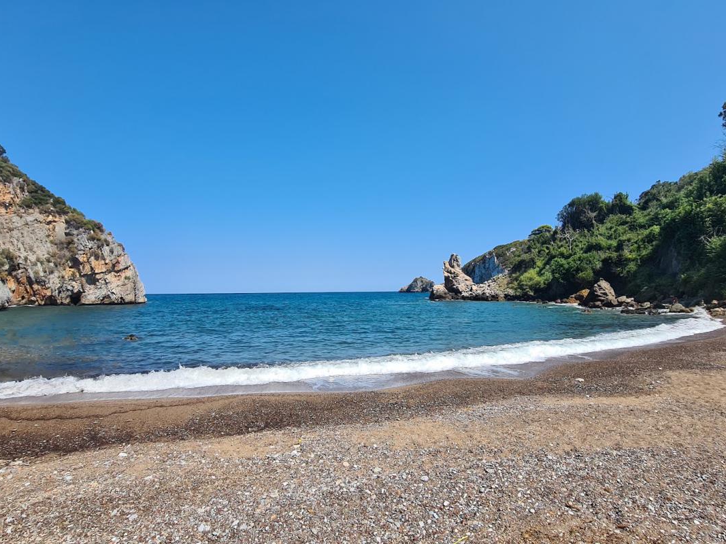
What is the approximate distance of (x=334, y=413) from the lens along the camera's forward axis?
360 inches

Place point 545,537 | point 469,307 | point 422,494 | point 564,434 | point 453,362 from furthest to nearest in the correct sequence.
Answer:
point 469,307, point 453,362, point 564,434, point 422,494, point 545,537

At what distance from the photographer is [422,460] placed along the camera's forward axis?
5.97 metres

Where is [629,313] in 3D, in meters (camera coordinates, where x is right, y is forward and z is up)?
(26.73, 35.07, -4.14)

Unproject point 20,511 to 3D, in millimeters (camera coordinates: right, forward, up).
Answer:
(-4540, 4903, -3187)

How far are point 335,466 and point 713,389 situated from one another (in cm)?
1029

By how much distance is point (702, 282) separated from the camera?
34598mm

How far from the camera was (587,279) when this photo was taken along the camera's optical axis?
179 feet

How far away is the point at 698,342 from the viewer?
1682cm

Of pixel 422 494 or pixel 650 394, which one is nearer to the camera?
pixel 422 494

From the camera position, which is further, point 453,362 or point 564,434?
point 453,362

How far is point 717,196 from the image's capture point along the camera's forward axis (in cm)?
3764

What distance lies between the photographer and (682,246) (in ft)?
135

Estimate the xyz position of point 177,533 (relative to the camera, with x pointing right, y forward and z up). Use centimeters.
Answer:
(-217, 430, -309)

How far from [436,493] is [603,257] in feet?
200

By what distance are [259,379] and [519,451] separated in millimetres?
9633

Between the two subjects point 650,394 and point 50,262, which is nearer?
point 650,394

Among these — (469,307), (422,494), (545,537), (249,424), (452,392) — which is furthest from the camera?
(469,307)

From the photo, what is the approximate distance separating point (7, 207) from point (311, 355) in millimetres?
71851

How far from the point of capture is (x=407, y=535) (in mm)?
4074

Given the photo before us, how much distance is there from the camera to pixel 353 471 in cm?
567

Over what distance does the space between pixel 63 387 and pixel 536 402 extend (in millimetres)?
14546

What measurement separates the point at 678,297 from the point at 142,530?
50408mm
